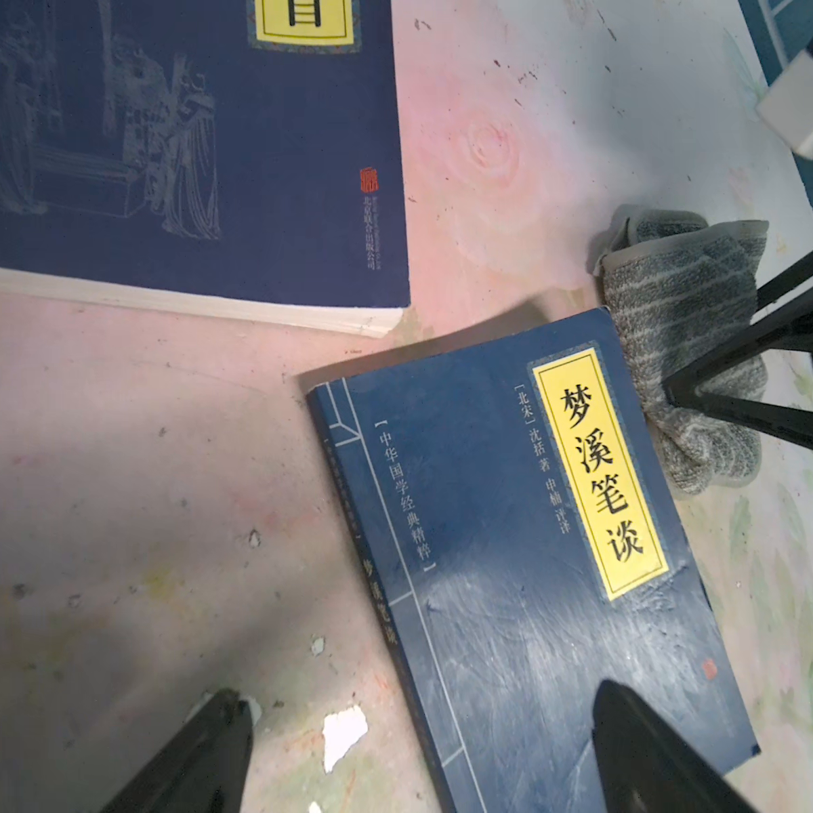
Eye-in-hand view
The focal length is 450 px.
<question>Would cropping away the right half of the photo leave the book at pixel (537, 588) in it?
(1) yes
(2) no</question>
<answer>(2)</answer>
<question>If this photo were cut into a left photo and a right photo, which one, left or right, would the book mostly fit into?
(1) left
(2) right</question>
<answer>(2)</answer>
